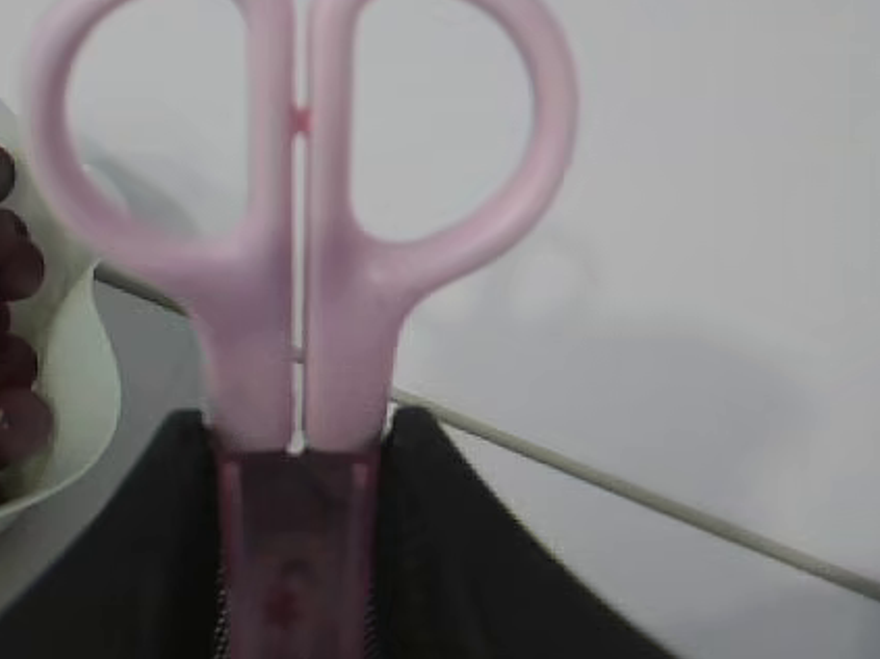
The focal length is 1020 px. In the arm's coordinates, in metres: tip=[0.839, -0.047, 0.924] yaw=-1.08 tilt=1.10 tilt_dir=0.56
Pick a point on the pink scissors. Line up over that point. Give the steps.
Pink scissors: at (294, 512)
Spot straight below the gripper: (291, 440)
Offset right in the picture ≈ 0.001 m
Offset up in the picture ≈ -0.012 m
Picture right, in the arm's axes = (cos(yaw), sin(yaw)) = (cos(-1.08), sin(-1.08)) = (0.471, -0.882)
Picture up, in the arm's axes = (-sin(yaw), cos(yaw)) = (0.882, 0.471)
Move = offset right × picture right + offset up × picture up = 0.001 × (0.471, -0.882) + (-0.012) × (0.882, 0.471) = (-0.010, -0.007) m
Target = tip + move = (0.839, -0.047) + (-0.010, -0.007) = (0.829, -0.054) m
Distance to move = √((-0.010)² + (-0.007)²) = 0.012 m
Already lined up (within 0.02 m)? 0.012 < 0.02, so yes
